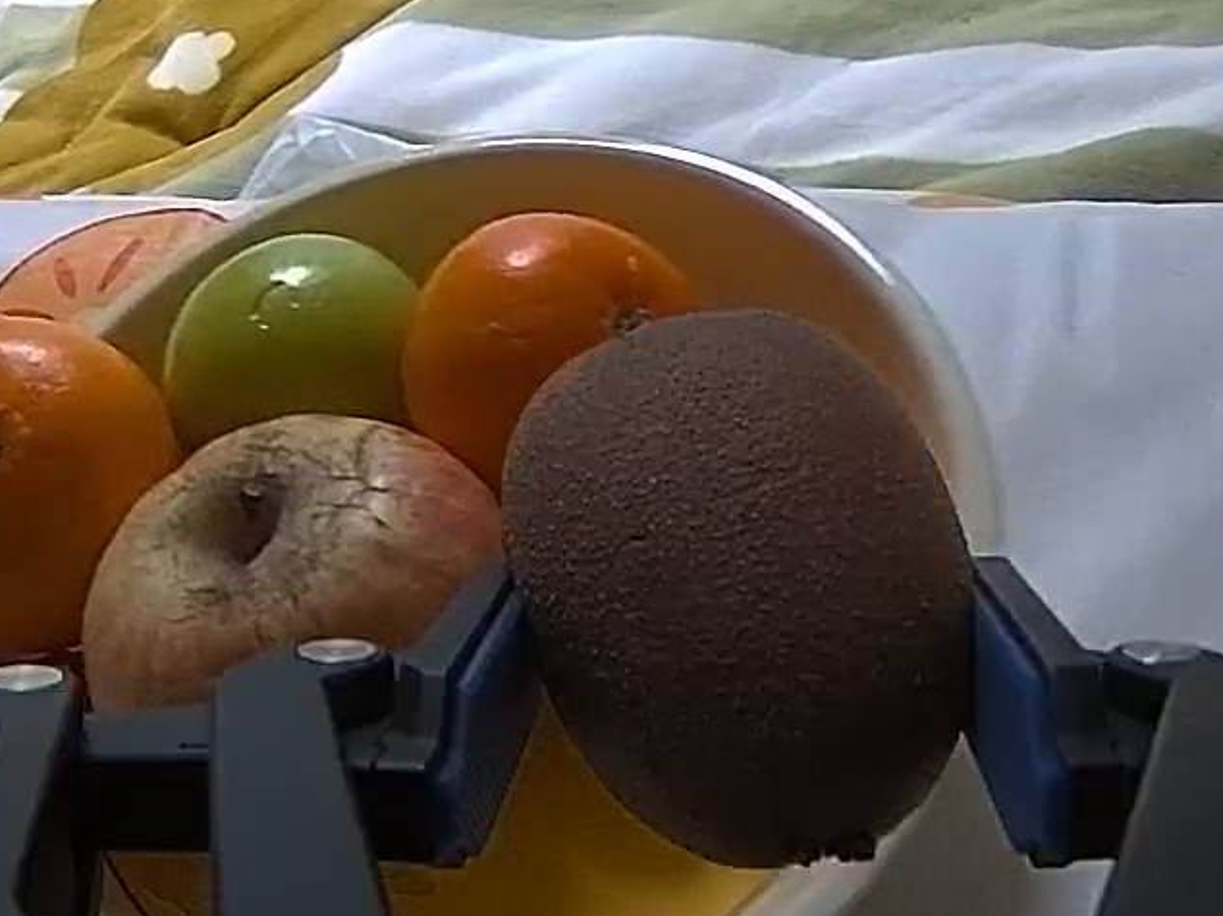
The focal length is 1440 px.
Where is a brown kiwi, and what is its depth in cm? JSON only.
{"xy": [733, 544], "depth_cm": 12.0}
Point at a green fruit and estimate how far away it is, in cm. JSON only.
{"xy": [294, 326], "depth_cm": 25.4}
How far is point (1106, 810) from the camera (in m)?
0.096
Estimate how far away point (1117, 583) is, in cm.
24.8
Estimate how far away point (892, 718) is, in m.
0.117
